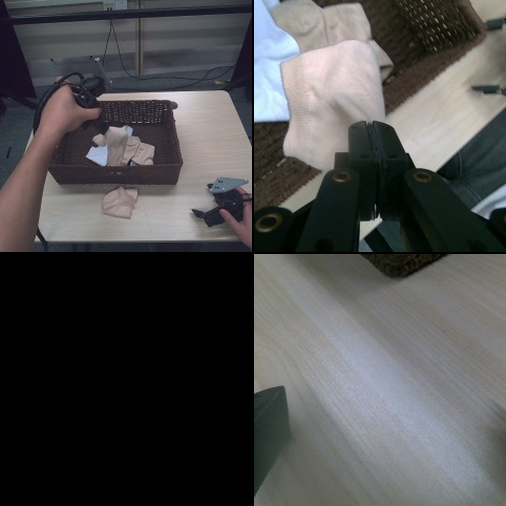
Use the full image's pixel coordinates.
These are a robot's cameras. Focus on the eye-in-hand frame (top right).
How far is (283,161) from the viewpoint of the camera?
30.4cm

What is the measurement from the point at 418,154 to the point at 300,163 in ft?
0.662

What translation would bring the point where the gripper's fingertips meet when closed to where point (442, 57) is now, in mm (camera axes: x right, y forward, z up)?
(80, 169, 89)

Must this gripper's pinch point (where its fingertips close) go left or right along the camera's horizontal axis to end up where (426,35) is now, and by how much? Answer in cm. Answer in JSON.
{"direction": "right", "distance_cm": 7.2}

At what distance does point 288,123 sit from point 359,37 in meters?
0.150

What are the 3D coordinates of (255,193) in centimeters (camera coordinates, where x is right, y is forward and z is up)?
(-15.2, 26.1, -8.3)

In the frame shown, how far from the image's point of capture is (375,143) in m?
0.093

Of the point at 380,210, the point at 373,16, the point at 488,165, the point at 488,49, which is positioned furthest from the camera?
the point at 488,165

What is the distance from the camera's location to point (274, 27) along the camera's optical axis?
269 millimetres

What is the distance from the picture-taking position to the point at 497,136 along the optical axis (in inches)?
21.35

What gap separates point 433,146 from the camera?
1.297 ft

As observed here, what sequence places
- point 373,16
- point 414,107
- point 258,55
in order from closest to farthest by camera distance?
point 258,55 → point 373,16 → point 414,107

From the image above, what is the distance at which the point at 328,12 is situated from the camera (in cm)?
28.2

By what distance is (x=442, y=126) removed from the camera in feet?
1.306

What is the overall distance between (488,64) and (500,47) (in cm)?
3.8

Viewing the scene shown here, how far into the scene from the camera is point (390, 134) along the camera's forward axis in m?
0.100

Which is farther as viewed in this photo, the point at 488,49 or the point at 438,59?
the point at 488,49

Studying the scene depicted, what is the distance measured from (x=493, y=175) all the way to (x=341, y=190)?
1.798 ft

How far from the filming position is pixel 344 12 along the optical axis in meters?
0.286

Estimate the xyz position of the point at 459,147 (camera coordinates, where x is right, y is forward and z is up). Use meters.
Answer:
(0.134, 0.413, -0.037)

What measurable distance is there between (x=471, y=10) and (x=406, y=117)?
167 millimetres

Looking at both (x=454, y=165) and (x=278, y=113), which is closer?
(x=278, y=113)

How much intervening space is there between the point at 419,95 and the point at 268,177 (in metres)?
0.259

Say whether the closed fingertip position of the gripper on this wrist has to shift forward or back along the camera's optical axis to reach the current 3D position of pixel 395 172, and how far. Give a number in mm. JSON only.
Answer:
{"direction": "back", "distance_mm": 32}

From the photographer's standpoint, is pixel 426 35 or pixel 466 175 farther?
pixel 466 175

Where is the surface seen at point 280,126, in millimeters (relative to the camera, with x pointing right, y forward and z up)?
(-137, 300, -1)

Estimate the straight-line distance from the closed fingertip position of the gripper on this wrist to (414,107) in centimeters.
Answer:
27.2
